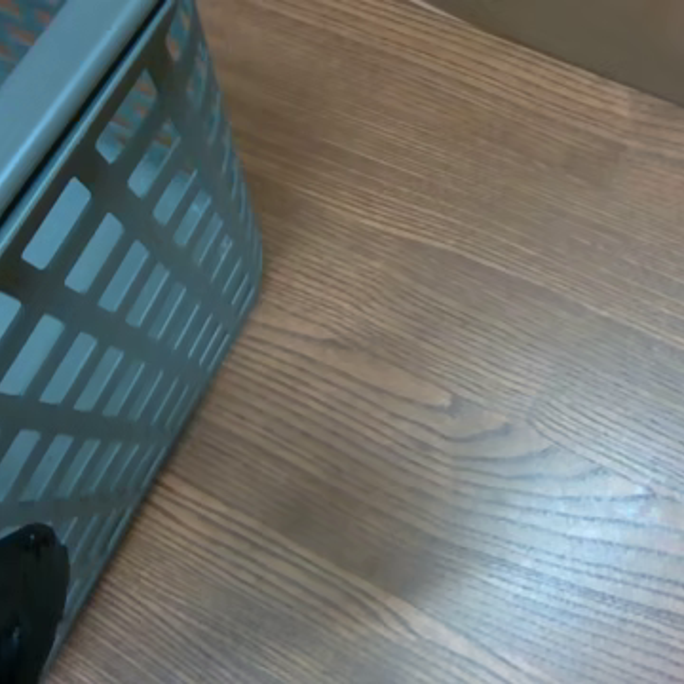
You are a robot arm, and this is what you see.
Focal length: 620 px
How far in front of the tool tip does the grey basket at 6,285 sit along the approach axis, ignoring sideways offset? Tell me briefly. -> 69 mm along the approach axis.
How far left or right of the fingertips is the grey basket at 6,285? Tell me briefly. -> 92 mm left, roughly.
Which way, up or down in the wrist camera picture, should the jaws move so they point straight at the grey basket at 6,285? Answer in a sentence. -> I'd say up.
